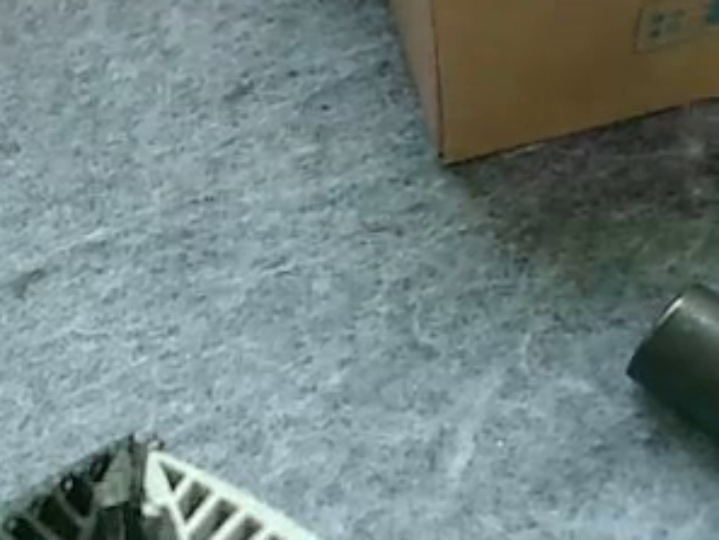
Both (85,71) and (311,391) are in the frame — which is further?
(85,71)

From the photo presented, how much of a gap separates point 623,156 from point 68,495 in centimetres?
12.5

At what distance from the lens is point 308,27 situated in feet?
0.750

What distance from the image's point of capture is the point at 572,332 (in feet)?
0.615

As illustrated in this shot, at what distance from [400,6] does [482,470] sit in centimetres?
8.7

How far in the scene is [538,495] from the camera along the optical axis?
0.175m

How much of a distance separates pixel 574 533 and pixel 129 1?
14.7 cm

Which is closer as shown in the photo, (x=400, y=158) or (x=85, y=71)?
(x=400, y=158)

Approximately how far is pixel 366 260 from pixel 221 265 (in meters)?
0.027

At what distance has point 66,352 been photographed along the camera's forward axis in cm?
19.8

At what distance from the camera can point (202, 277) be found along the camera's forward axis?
0.665 feet

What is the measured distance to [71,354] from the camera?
0.198 metres

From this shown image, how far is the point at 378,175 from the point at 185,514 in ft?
0.357

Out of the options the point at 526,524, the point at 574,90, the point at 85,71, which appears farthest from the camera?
the point at 85,71

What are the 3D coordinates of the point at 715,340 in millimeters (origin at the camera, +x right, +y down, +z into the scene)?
(51, 10, 168)

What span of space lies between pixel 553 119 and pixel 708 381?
0.057m

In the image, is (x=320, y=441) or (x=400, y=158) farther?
(x=400, y=158)

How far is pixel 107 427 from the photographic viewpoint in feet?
0.622

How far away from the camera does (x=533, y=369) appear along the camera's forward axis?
0.185 metres

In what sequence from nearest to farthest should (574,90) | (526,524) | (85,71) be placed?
1. (526,524)
2. (574,90)
3. (85,71)

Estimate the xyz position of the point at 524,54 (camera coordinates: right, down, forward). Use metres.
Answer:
(0.026, -0.035, 0.183)

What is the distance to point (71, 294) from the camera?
0.204m

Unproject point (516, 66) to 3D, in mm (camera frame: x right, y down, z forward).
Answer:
(25, -33, 185)
